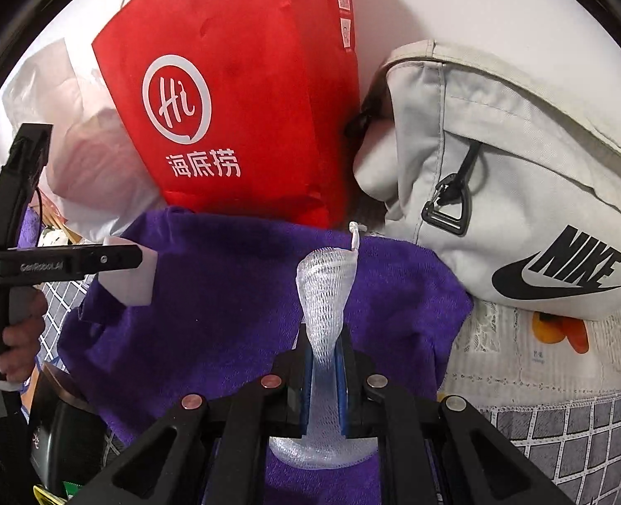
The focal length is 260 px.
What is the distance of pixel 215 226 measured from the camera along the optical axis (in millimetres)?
236

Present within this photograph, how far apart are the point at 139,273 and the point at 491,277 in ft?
0.938

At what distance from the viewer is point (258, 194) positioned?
0.209m

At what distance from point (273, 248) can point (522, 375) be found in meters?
0.238

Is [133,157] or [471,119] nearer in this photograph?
[471,119]

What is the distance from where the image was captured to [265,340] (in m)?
0.182

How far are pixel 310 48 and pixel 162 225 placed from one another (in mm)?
237

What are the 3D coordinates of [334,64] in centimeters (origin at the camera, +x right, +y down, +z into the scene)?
(1.5, -13.9, 14.9)

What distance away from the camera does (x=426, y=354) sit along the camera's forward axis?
0.430 feet

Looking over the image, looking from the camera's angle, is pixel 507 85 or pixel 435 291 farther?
pixel 435 291

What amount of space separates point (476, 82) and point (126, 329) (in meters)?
0.351

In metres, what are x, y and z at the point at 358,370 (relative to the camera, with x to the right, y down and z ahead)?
(0.016, 0.040, 0.079)

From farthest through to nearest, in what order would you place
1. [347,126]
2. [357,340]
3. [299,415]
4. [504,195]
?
[347,126]
[357,340]
[504,195]
[299,415]

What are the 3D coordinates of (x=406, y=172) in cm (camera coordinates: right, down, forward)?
(6.8, -5.8, 16.7)

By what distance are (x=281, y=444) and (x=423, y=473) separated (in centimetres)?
9.0

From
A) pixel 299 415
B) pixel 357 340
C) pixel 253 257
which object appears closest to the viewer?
pixel 299 415

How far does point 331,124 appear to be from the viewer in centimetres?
17.1

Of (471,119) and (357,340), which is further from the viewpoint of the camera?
(357,340)

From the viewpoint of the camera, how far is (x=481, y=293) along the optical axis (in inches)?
6.50

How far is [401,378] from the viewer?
0.133m

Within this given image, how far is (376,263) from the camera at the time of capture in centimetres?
18.5

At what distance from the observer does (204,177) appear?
21.8 centimetres

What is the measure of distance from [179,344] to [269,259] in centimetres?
11.2
